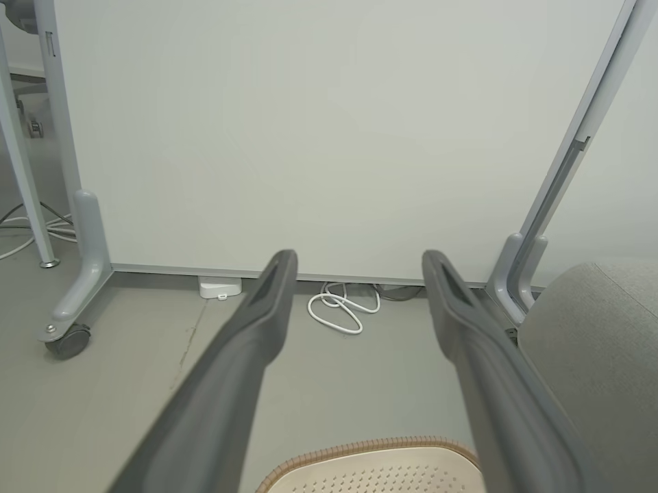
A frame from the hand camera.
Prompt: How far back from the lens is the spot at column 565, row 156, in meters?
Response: Maybe 0.688 meters.

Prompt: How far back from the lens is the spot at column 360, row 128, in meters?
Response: Maybe 0.631 meters.

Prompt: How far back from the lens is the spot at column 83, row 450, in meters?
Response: Maybe 0.512 meters.

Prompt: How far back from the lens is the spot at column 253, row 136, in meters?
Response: Maybe 0.629 meters.

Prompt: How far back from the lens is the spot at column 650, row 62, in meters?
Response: Maybe 0.575 meters.

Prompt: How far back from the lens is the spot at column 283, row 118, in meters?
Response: Maybe 0.614 meters.

